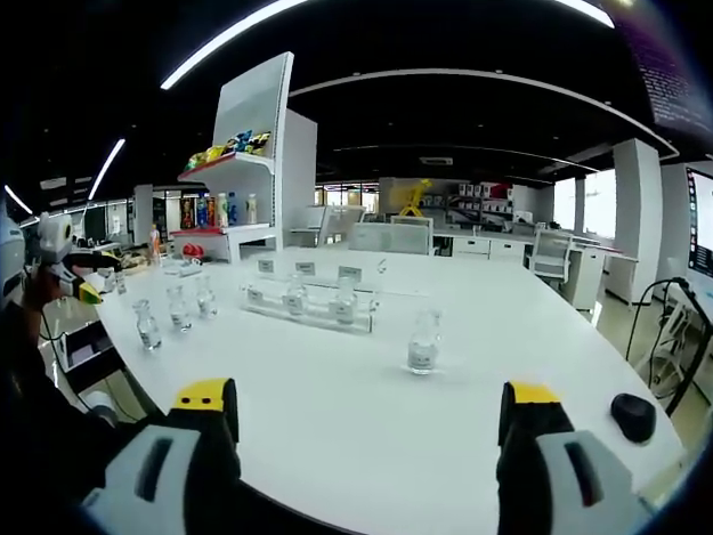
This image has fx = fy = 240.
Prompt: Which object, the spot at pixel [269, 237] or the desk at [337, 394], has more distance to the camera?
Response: The spot at pixel [269, 237]

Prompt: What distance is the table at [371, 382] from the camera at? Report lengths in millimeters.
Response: 306 millimeters

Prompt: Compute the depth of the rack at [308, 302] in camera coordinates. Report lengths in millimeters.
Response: 494 millimeters

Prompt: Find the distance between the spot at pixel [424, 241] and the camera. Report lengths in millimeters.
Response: 1269 millimeters

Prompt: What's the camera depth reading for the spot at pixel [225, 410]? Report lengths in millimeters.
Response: 69 millimeters

